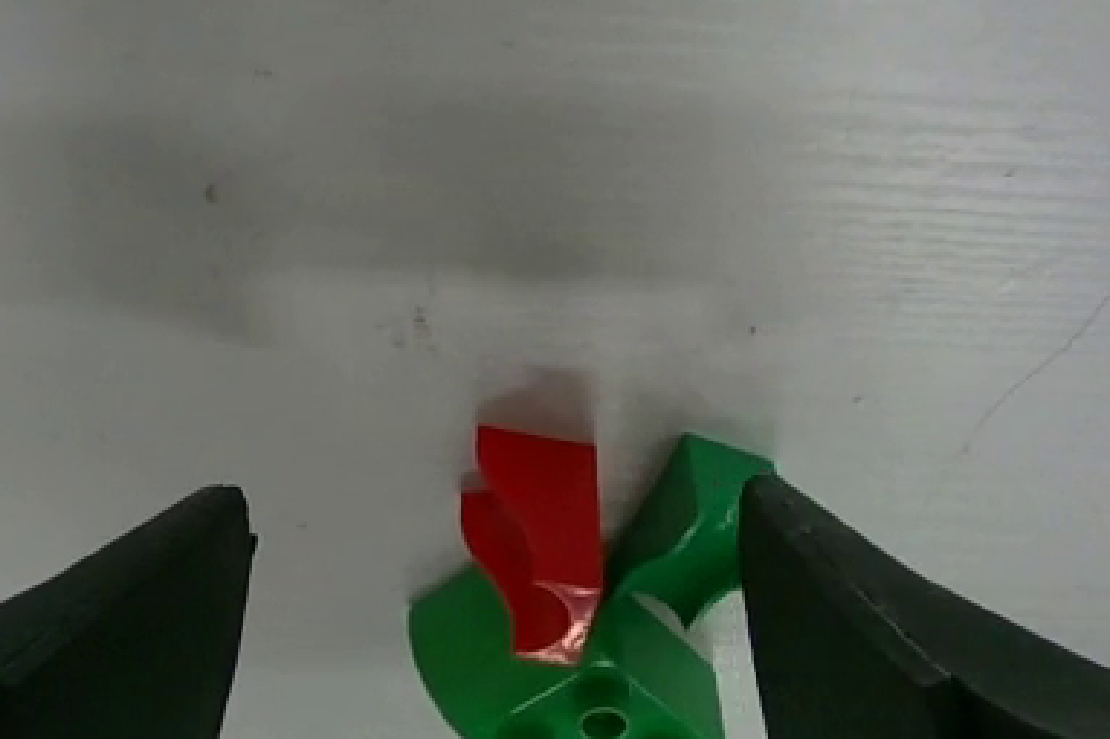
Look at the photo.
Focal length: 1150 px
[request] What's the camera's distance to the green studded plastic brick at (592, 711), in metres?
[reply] about 0.179 metres
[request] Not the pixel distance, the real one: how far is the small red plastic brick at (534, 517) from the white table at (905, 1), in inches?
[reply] about 3.4 inches
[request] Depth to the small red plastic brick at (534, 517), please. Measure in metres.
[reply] about 0.168 metres
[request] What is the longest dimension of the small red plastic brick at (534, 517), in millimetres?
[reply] about 33 millimetres
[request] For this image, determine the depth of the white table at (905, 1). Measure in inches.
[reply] about 5.5 inches
